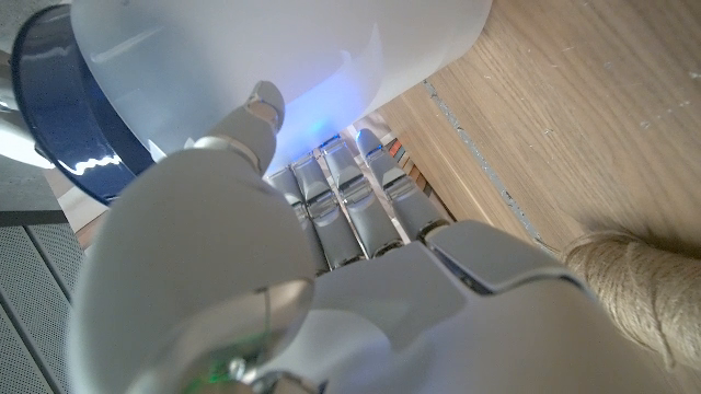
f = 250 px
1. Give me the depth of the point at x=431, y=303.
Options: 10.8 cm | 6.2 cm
6.2 cm
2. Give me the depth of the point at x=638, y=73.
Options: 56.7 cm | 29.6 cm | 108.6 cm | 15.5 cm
15.5 cm
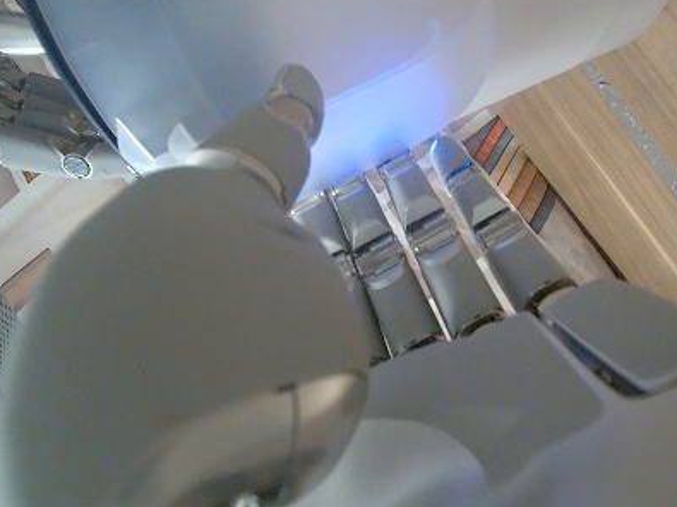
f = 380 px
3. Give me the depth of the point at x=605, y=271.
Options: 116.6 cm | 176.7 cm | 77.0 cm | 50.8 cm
50.8 cm
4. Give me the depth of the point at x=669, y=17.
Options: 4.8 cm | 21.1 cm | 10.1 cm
21.1 cm
